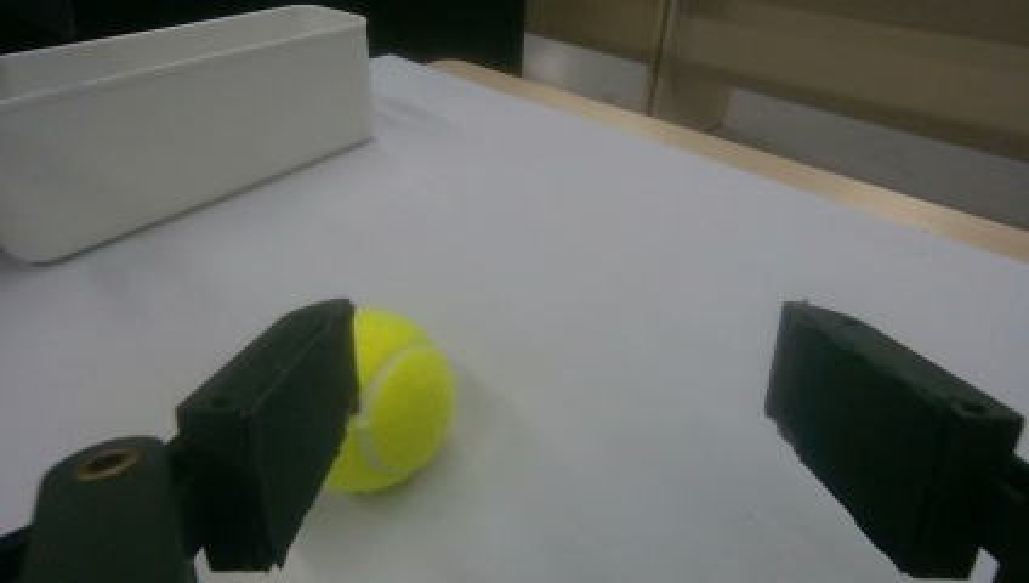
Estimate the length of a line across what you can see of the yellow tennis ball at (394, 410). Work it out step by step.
Actual span ~ 5.8 cm
Opposite edges: (382, 486), (410, 323)
Apparent span = sqrt((410 - 382)**2 + (486 - 323)**2) = 165 px
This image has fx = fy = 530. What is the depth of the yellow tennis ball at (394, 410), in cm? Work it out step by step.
Distance from the camera = focal length * actual span / apparent span = 530 * 5.8 / 165 = 18.6 cm
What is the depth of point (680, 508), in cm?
20.5
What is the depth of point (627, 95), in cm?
260.8
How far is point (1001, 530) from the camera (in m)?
0.060
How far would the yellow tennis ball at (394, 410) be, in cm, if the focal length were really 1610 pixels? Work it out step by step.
Distance from the camera = focal length * actual span / apparent span = 1610 * 5.8 / 165 = 56.6 cm
